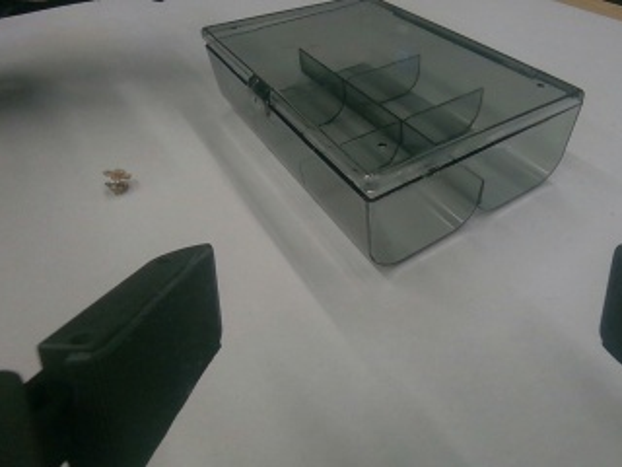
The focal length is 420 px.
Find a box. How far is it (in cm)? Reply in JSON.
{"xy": [414, 125], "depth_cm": 23.4}
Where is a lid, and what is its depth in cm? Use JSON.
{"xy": [397, 96], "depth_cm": 29.2}
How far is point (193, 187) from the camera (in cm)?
23.2
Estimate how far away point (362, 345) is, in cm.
16.2
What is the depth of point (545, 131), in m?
0.195
